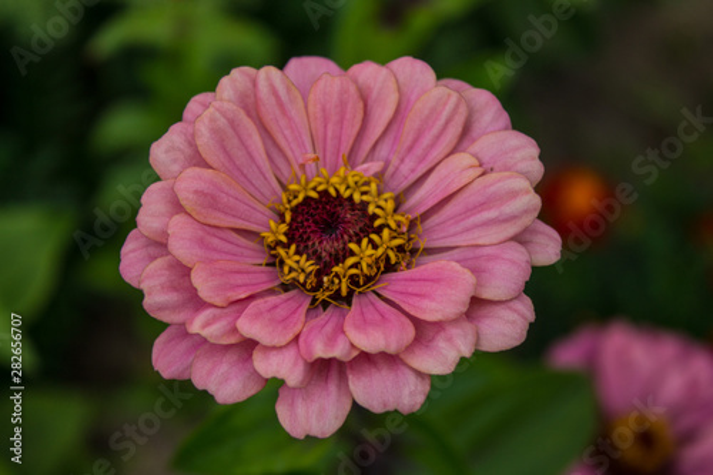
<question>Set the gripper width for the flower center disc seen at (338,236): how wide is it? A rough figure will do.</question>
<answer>3 centimetres</answer>
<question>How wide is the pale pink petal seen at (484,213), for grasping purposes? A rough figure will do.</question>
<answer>1 centimetre</answer>
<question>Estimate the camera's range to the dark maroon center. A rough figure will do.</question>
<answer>22 centimetres</answer>
